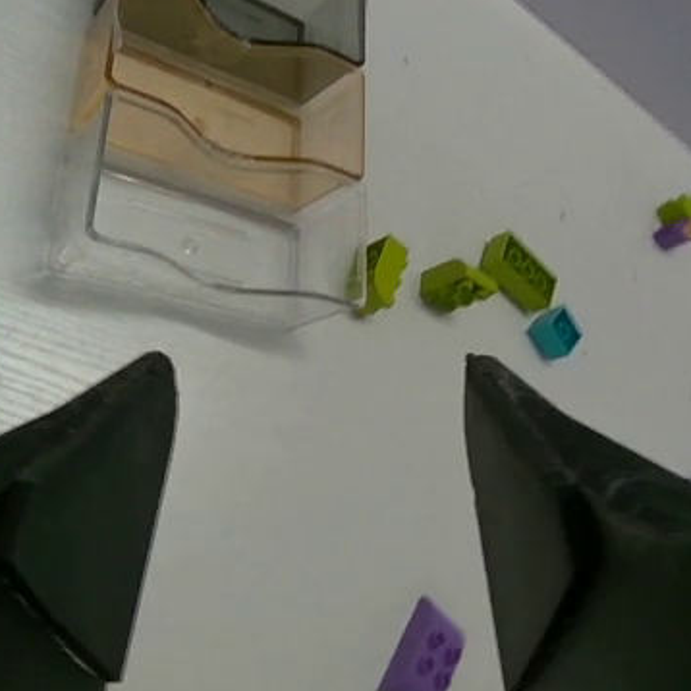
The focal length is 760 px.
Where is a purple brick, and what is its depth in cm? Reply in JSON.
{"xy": [417, 682], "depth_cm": 44.3}
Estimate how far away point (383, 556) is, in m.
0.465
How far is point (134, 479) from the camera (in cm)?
13.8
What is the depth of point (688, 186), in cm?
87.3
